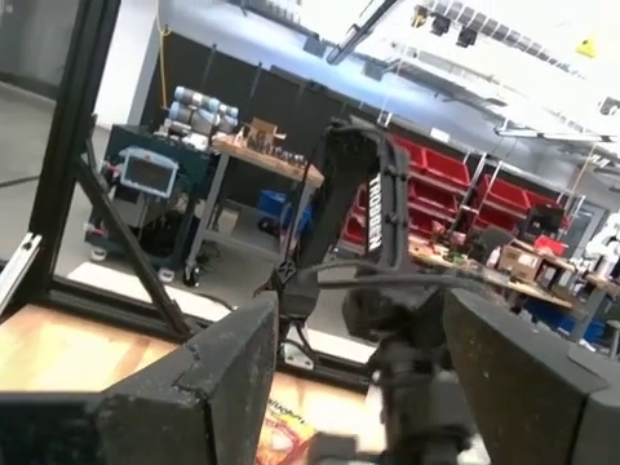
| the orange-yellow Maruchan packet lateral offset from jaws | Left: 5 centimeters |
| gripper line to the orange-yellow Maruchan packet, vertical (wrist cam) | Down: 34 centimeters |
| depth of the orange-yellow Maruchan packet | 49 centimeters |
